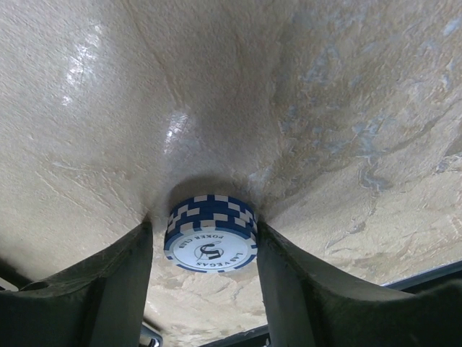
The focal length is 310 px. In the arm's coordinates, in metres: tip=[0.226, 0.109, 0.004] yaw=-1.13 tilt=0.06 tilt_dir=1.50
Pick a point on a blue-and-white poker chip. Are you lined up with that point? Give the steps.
Blue-and-white poker chip: at (209, 241)
Going straight down, the gripper lands at: (203, 233)
Gap right in the picture ≈ 0.002 m
Gap up in the picture ≈ 0.014 m (measured parallel to the ground, though from here the point appears below the landing spot)
Picture right, in the arm's axes = (cos(yaw), sin(yaw)) = (cos(-1.13), sin(-1.13)) = (0.427, -0.904)
Picture up, in the arm's axes = (-sin(yaw), cos(yaw)) = (0.904, 0.427)
Move = gap right · picture right + gap up · picture up = 0.002 · (0.427, -0.904) + 0.014 · (0.904, 0.427) = (0.014, 0.004) m
New position = tip + move = (0.226, 0.109) + (0.014, 0.004) = (0.240, 0.113) m
Distance to move = √(0.014² + 0.004²) = 0.015 m
Lined up (within 0.02 m)? 0.015 < 0.02, so yes
